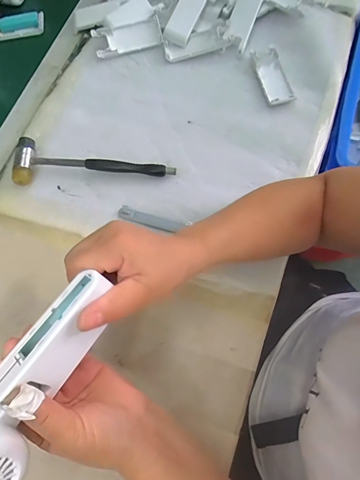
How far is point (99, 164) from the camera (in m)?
0.393
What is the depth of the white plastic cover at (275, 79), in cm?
44.4
